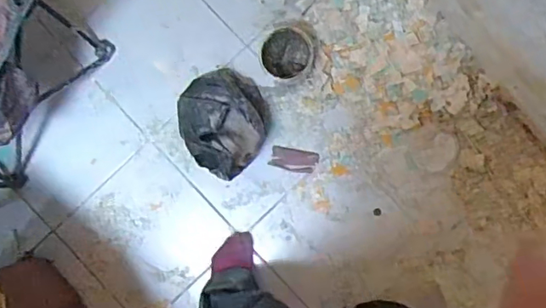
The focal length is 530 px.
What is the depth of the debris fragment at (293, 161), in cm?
116.5
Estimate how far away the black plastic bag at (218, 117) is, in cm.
112.0
